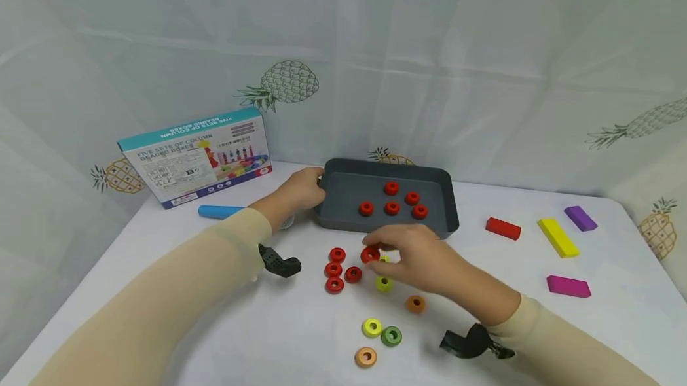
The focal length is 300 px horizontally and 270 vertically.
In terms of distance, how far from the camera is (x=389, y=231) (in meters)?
0.383

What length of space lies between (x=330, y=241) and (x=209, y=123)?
30.8 centimetres

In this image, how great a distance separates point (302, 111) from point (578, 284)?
0.590 meters

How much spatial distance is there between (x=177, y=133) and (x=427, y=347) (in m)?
0.530

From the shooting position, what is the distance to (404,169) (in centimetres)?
65.6

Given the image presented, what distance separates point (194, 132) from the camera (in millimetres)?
501

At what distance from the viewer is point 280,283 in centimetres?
48.5

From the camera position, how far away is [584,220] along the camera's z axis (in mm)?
589

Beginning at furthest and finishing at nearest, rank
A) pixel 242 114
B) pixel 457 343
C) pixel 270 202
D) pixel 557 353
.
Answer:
1. pixel 242 114
2. pixel 270 202
3. pixel 457 343
4. pixel 557 353

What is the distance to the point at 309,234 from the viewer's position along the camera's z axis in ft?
1.828

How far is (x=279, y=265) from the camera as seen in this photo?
420mm

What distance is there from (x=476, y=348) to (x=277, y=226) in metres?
0.310

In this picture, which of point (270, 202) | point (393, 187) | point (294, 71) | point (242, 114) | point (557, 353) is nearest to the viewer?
point (557, 353)

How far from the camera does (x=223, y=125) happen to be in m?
0.523

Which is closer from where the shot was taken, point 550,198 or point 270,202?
point 270,202

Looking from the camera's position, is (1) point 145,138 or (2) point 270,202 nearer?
(2) point 270,202

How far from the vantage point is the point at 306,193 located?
0.481 metres

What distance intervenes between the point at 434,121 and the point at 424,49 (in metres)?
0.146

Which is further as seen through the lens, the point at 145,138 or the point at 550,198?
the point at 550,198

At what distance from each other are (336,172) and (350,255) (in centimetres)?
22.0

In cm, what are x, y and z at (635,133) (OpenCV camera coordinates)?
(51.6, -11.6, 50.9)

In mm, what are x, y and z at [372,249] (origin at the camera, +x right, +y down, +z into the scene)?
(42, 91, 431)

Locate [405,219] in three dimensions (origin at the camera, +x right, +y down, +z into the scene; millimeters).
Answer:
(125, 59, 592)
